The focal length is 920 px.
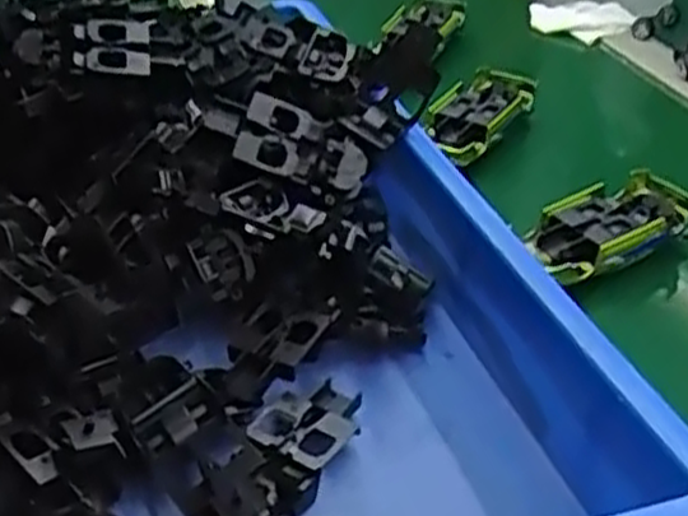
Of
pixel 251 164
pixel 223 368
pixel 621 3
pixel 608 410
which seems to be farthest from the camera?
pixel 621 3

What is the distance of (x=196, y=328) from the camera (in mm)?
510

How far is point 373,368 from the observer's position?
50.7 cm

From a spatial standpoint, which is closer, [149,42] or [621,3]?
[149,42]

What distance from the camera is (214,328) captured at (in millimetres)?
514

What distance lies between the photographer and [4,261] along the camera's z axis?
42.3 cm

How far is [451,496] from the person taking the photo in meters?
0.428

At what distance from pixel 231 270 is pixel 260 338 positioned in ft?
0.192

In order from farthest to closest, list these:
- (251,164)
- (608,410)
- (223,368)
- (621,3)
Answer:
(621,3), (251,164), (223,368), (608,410)

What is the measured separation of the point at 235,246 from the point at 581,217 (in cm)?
23.0

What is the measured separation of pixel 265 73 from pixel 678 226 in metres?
0.287

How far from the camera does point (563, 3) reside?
952 millimetres

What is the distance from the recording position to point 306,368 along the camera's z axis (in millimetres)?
494

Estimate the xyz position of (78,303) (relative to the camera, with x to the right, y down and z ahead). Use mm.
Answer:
(-126, 22, 427)

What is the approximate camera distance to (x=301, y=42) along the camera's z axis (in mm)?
622

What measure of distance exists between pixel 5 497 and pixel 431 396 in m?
0.222

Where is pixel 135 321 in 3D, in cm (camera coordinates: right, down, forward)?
(-11.0, 3.4, 47.7)

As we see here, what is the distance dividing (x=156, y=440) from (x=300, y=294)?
0.122 m

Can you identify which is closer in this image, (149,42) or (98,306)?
(98,306)

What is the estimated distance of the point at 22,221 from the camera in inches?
17.76

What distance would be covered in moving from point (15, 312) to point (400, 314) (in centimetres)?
21.5

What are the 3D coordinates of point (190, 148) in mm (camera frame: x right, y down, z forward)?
(-92, -66, 545)

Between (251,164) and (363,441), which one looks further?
(251,164)
